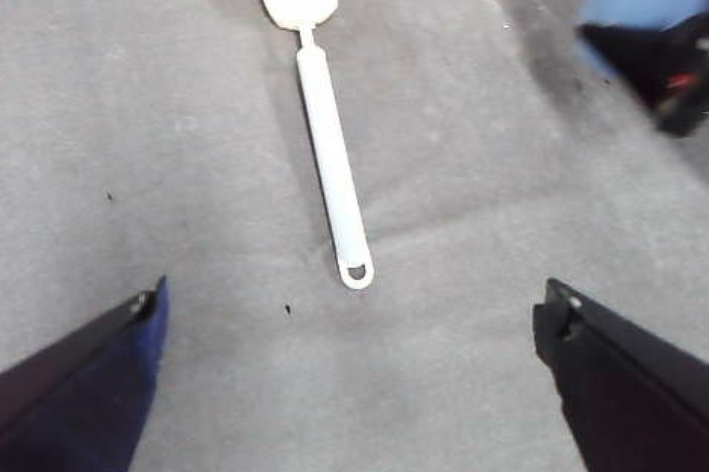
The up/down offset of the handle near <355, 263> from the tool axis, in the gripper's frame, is 11.8 cm down.
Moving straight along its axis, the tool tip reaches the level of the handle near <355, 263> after 23.2 cm.
